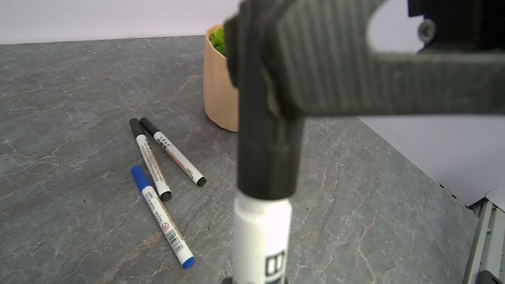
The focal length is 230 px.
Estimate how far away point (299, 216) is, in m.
0.336
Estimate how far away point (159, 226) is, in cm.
27.0
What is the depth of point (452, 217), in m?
0.438
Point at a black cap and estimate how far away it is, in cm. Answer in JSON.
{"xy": [145, 122], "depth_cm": 34.7}
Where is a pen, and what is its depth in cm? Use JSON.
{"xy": [180, 248], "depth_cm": 24.8}
